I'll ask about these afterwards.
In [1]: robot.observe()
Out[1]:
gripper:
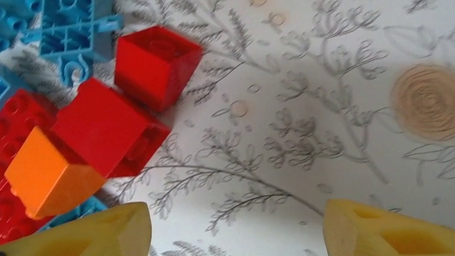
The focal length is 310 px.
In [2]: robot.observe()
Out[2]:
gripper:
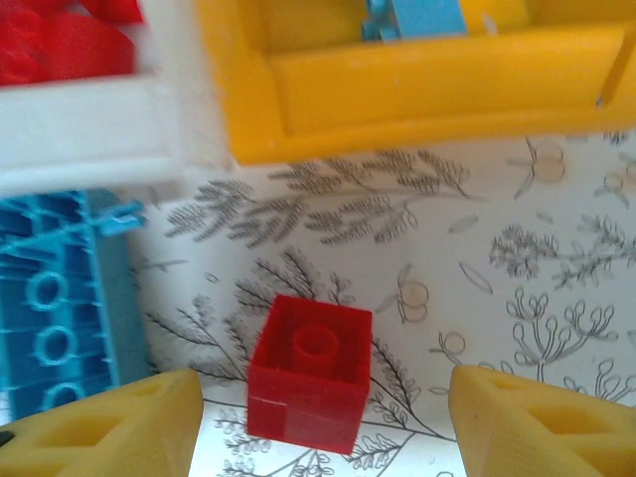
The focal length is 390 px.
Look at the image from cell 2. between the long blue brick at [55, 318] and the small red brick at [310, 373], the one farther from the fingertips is the long blue brick.
